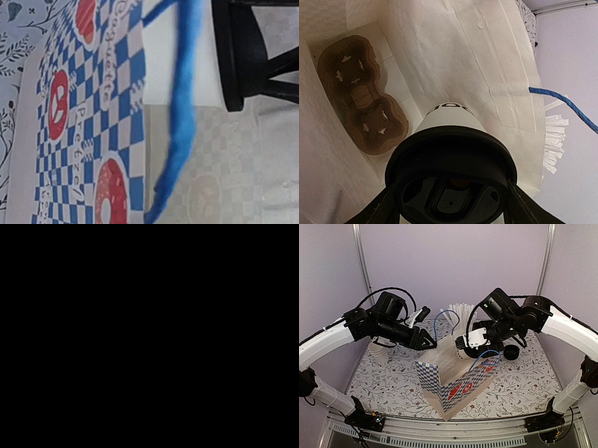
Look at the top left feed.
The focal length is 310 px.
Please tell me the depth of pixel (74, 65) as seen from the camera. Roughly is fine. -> About 16cm from the camera.
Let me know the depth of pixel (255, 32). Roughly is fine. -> Pixel (255, 32) sits about 16cm away.
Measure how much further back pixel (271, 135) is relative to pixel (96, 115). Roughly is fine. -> 12cm more distance.
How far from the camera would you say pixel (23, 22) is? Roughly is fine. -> 38cm from the camera.
